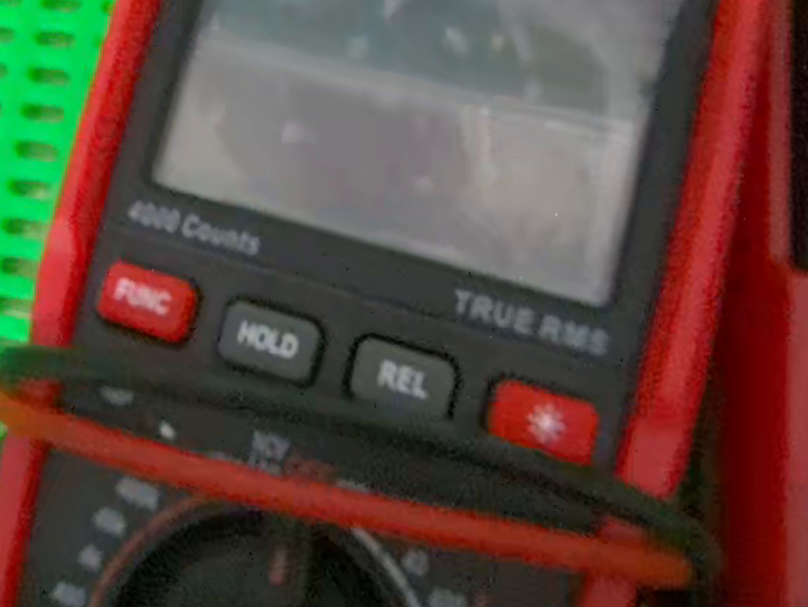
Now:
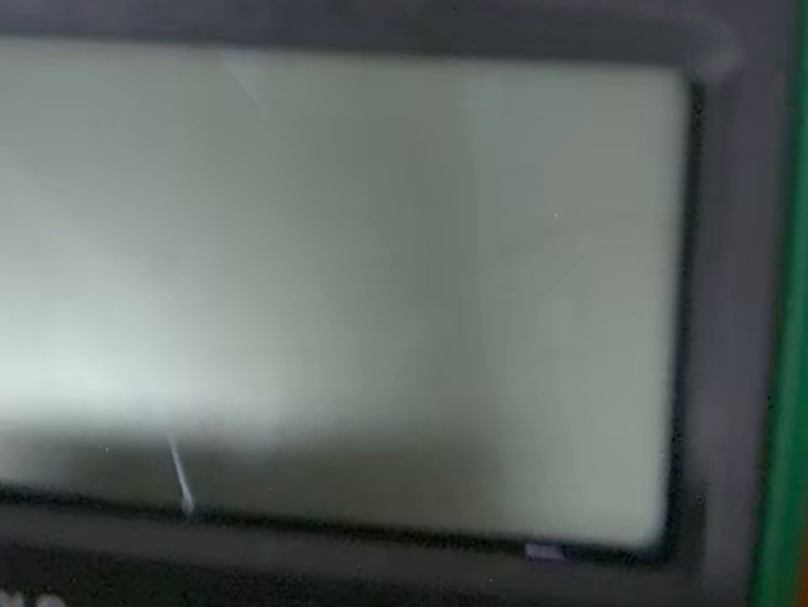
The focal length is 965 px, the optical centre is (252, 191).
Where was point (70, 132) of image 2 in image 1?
out of view
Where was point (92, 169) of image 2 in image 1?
out of view
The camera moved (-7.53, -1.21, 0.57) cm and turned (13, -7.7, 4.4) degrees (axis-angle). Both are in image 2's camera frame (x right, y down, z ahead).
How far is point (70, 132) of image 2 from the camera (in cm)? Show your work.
Same point in image 1: out of view, so can't triangulate
Depth ≈ 7.3 cm
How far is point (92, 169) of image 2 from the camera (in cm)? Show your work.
Same point in image 1: out of view, so can't triangulate
Depth ≈ 7.3 cm
